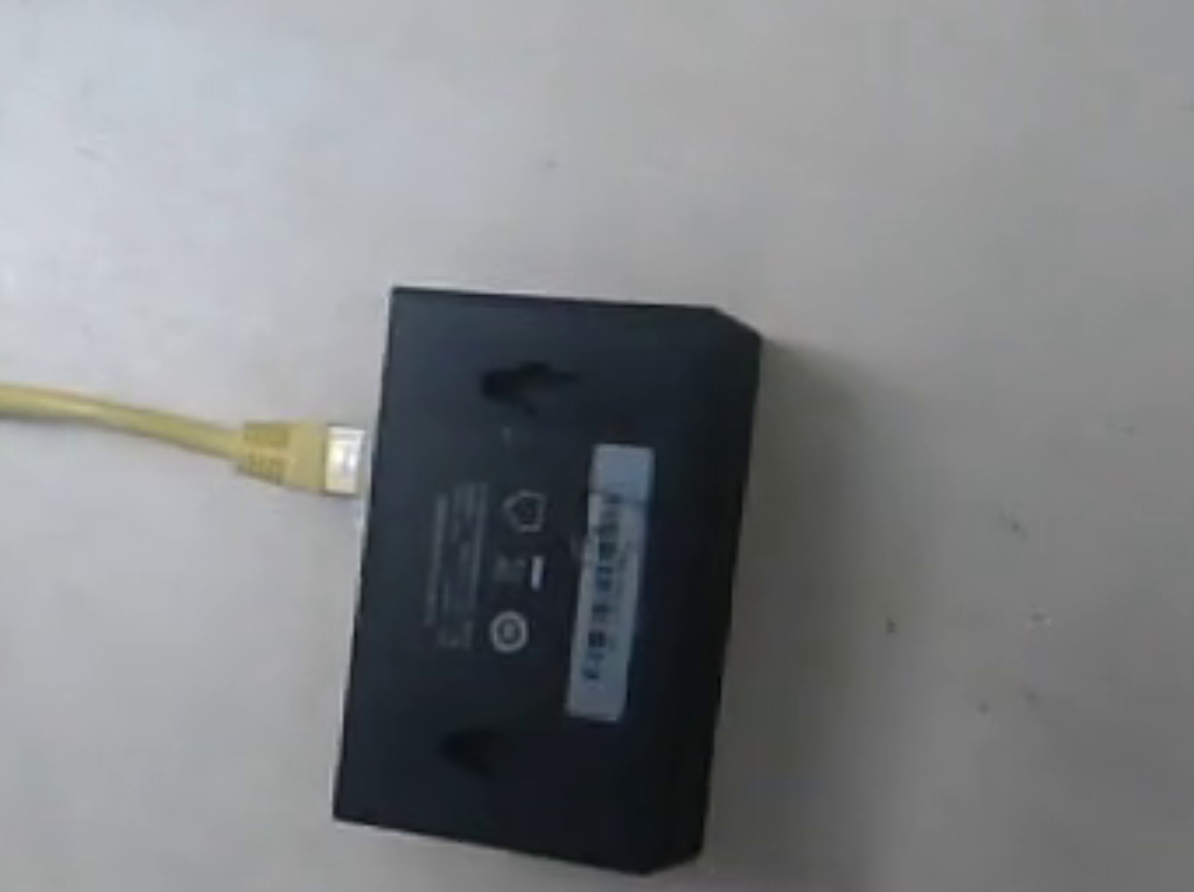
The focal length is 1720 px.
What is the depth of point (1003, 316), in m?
0.259
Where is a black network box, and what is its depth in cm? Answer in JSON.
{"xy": [558, 470], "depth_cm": 25.4}
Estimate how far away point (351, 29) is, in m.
0.297
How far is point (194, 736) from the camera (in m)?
0.306
